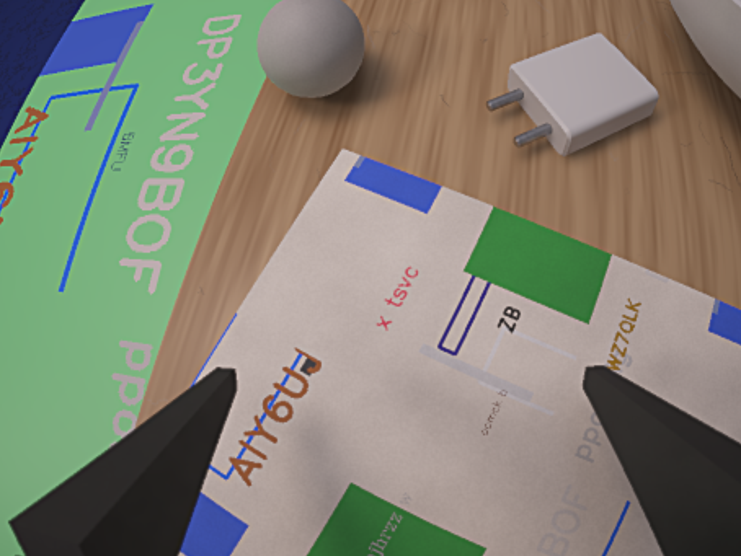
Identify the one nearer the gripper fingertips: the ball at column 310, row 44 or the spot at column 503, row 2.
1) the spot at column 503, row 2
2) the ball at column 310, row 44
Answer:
2
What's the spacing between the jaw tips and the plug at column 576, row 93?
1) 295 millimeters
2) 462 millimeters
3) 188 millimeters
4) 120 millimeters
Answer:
4
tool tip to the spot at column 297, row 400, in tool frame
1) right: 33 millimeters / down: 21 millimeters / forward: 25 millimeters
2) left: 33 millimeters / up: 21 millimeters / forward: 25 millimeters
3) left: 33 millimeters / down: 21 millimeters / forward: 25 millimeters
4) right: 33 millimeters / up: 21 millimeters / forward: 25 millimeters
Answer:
3
